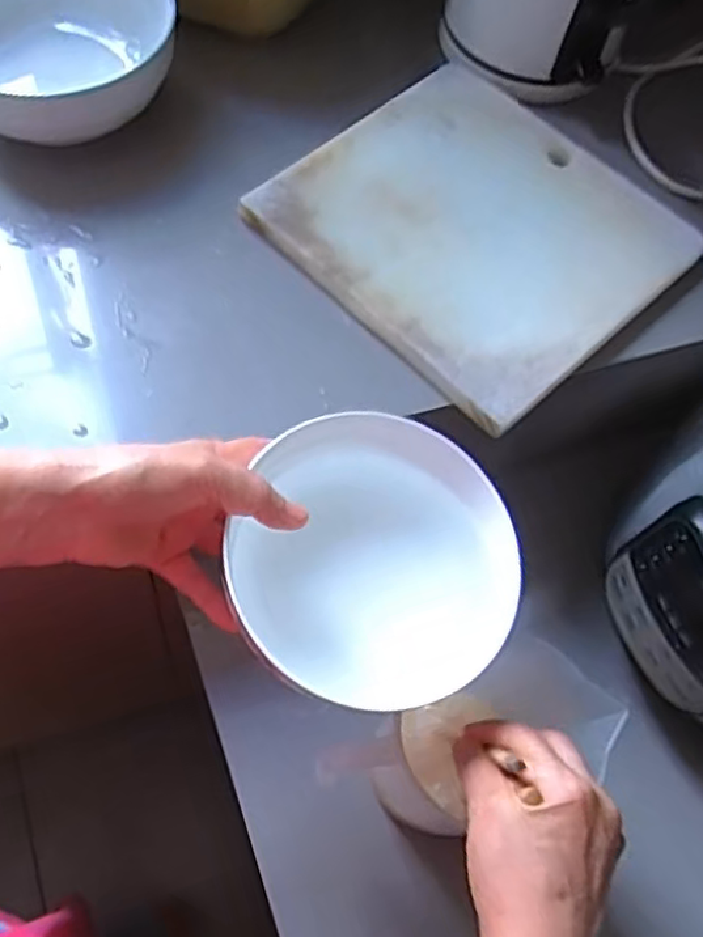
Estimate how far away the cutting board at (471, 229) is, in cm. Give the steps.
Endpoints: (341, 131), (596, 354)
Real size ≈ 24.4 cm
Apparent size = √((596 − 341)² + (354 − 131)²) = 339 px
Focal length ≈ 800 px
Depth = focal length × real size ÷ apparent size = 800 × 24.4 ÷ 339 = 57.6 cm
